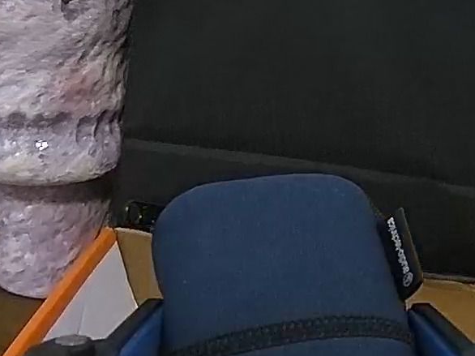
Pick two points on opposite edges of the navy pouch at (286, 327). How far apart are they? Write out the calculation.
Real size: about 5.7 cm
Edge pixels: (162, 331), (410, 325)
Apparent size = sqrt((410 - 162)^2 + (331 - 325)^2) = 248 px
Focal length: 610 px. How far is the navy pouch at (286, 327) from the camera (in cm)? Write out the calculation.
Depth = focal length * real size / apparent size = 610 * 5.7 / 248 = 14.0 cm
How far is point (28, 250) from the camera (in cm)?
38.2
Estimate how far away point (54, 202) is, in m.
0.377
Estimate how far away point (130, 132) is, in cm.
35.9
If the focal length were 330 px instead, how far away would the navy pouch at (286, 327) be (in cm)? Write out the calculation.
Depth = focal length * real size / apparent size = 330 * 5.7 / 248 = 7.6 cm
